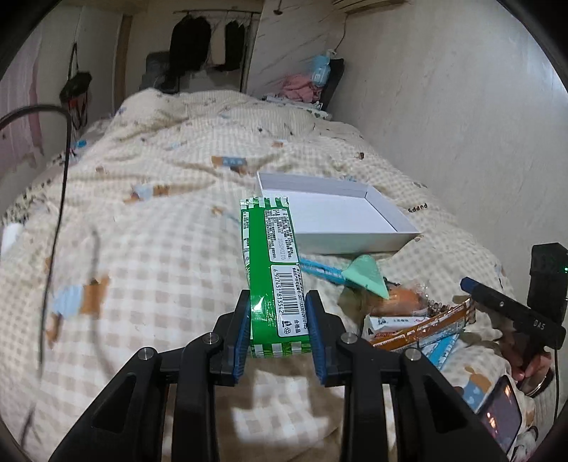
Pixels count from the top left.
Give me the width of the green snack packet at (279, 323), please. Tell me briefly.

My estimate is 2.9 cm.

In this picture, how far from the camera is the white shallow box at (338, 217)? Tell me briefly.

Depth: 39.1 cm.

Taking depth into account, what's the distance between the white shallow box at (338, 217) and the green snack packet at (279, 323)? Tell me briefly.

31.8 cm or so.

